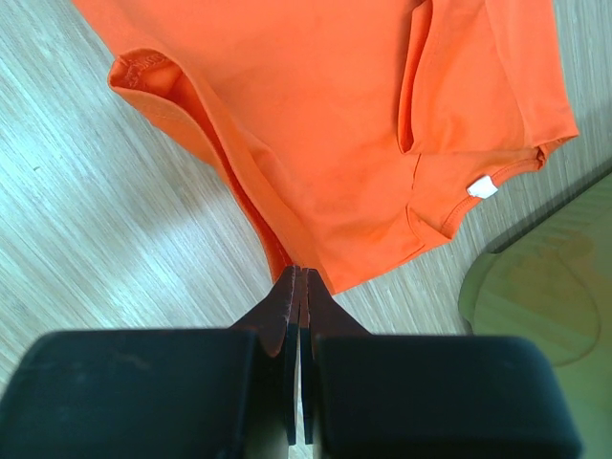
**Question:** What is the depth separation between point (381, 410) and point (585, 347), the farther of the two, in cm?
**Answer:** Approximately 22.4 centimetres.

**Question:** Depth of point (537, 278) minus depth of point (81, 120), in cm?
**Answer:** Approximately 10.0 centimetres.

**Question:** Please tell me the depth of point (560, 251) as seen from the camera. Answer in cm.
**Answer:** Approximately 31.7 centimetres.

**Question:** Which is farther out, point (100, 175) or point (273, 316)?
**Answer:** Point (100, 175).

